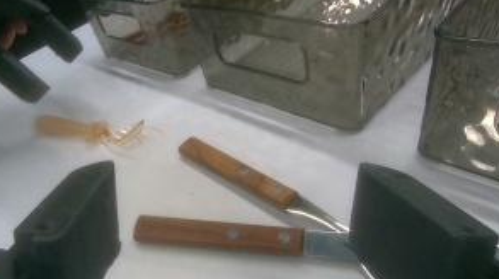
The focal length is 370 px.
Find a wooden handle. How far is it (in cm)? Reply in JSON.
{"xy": [159, 230], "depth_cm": 21.4}
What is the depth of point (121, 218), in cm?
24.4
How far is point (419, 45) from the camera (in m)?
0.259
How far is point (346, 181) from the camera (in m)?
0.220
